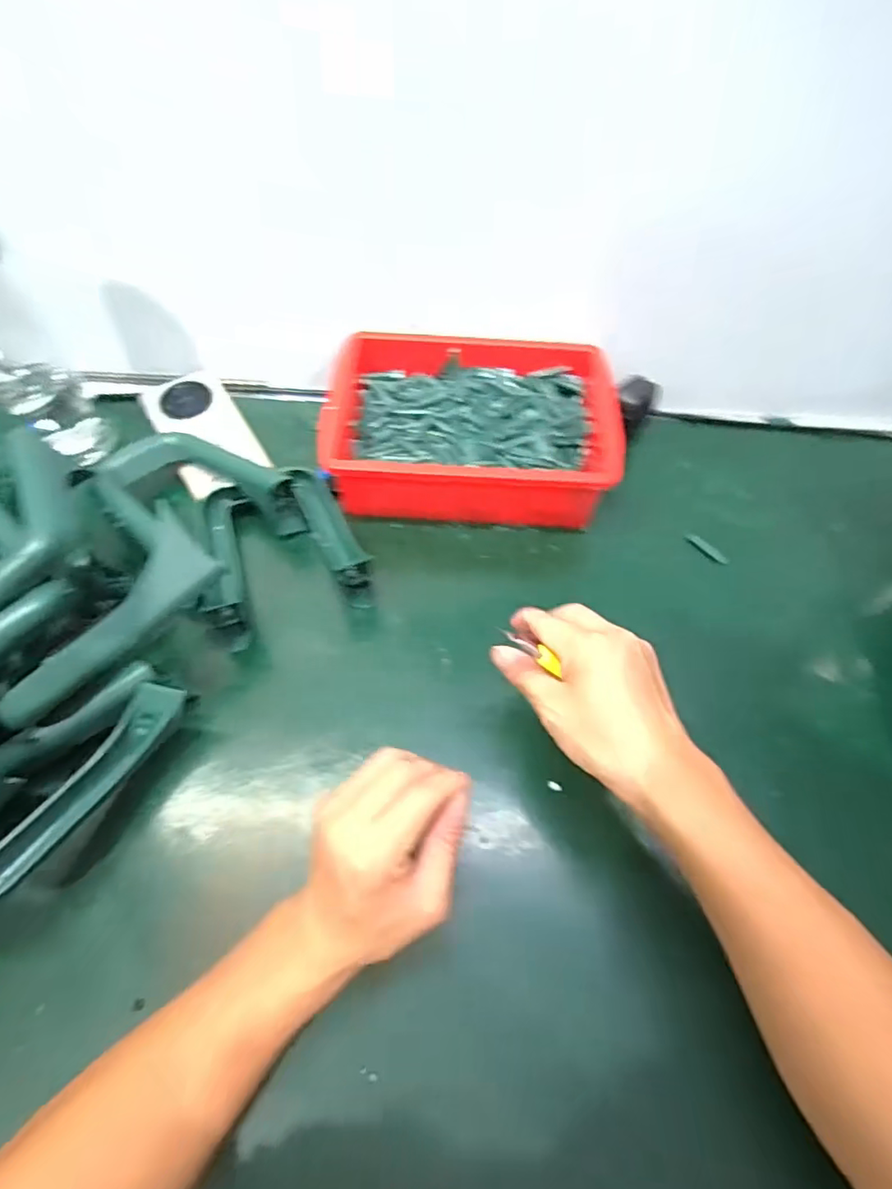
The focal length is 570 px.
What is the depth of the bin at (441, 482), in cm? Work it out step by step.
Endpoints: (316, 422), (625, 439)
Actual size ≈ 28.7 cm
Apparent size = √((625 - 316)² + (439 - 422)²) = 309 px
Distance = focal length × actual size / apparent size = 570 × 28.7 / 309 = 52.9 cm
